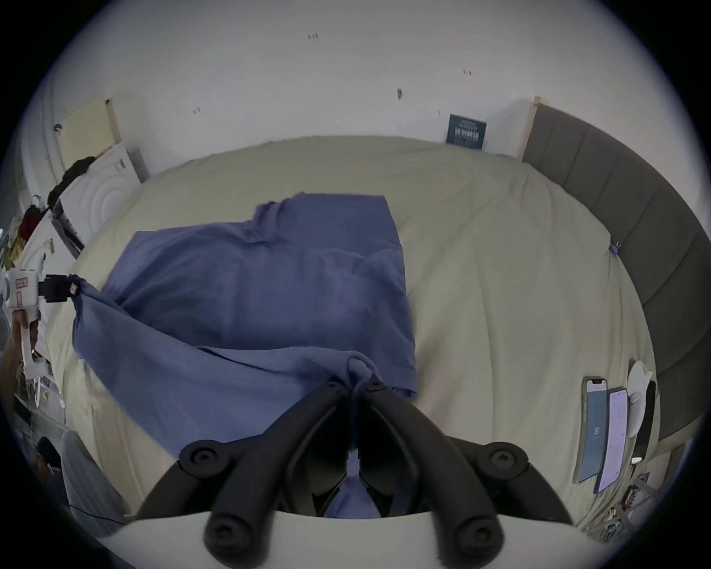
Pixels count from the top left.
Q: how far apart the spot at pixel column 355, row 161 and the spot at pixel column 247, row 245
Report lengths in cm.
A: About 36.4 cm.
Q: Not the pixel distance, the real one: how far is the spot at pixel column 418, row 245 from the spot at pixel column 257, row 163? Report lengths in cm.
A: Just about 53.7 cm.
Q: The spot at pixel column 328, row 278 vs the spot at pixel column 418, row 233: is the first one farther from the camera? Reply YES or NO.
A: NO
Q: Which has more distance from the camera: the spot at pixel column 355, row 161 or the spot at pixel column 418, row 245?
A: The spot at pixel column 355, row 161 is deeper.
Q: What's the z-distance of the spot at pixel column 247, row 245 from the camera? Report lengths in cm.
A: 24.6 cm or so.
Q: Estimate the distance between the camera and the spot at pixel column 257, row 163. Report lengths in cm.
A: The depth is 50.9 cm.
